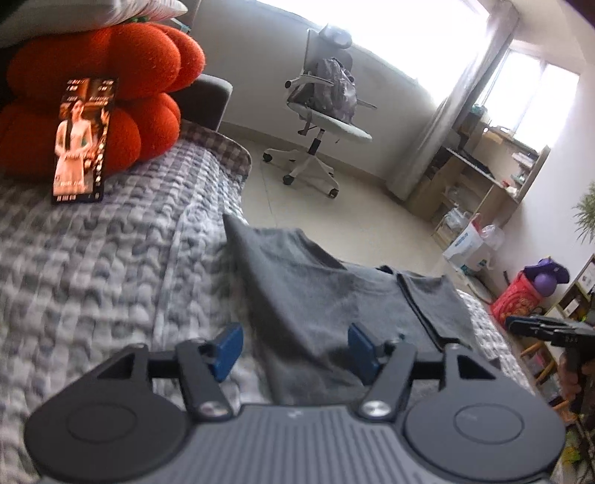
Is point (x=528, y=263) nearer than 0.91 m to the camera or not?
No
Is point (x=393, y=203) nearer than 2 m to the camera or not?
No
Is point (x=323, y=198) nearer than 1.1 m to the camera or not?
No
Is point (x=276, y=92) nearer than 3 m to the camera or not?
Yes
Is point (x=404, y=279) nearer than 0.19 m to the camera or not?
No
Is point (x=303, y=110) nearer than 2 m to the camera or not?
Yes
